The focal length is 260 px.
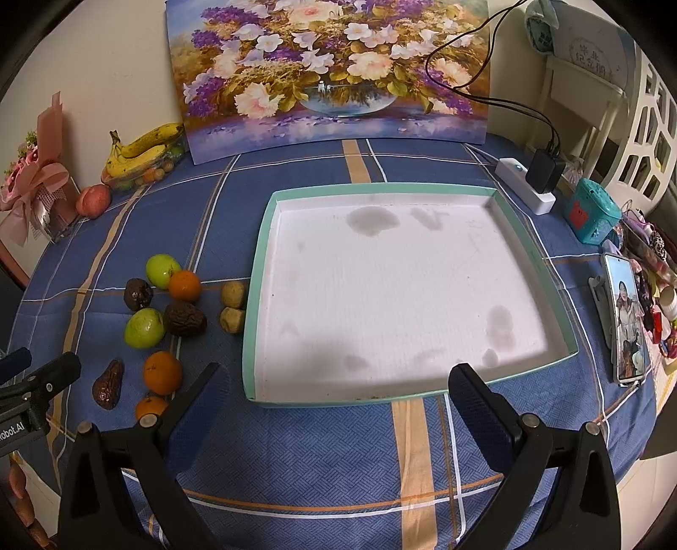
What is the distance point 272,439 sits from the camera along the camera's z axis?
0.171 m

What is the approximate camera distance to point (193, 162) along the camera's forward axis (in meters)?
0.406

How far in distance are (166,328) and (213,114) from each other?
1.264ft

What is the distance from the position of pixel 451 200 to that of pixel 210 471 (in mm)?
387

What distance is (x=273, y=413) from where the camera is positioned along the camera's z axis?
183 millimetres

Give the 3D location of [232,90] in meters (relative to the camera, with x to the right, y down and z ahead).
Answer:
(-0.182, -0.346, 0.323)

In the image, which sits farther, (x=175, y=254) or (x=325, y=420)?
(x=175, y=254)

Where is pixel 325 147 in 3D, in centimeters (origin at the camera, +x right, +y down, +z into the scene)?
(-2.1, -24.5, 39.6)

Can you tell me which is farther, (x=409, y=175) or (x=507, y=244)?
(x=409, y=175)

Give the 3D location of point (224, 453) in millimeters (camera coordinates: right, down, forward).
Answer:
(-89, 129, 163)

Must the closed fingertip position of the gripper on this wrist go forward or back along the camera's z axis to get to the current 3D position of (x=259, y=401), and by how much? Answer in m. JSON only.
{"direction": "forward", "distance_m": 0.029}

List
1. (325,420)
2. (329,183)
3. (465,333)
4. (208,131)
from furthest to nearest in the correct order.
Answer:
1. (208,131)
2. (329,183)
3. (465,333)
4. (325,420)

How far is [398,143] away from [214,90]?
34.7 cm

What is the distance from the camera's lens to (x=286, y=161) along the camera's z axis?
1.221 feet

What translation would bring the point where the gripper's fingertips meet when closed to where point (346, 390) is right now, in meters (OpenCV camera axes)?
(0.006, 0.040, 0.061)

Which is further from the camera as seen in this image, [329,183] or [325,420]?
[329,183]

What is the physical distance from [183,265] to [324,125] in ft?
1.080

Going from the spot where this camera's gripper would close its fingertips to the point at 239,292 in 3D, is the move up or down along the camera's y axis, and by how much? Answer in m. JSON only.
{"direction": "up", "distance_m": 0.034}

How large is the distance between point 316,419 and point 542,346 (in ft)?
0.732

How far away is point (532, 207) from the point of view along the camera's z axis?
1.000ft

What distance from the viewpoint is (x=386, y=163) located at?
1.158ft

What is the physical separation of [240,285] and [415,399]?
18.1cm

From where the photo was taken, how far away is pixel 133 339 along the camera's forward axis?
19.2cm

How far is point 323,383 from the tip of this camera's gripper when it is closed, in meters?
0.075

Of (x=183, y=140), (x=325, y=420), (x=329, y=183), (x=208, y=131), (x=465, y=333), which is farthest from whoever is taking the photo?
(x=183, y=140)

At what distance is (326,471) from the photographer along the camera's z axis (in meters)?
0.157

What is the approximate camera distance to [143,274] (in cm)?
26.7
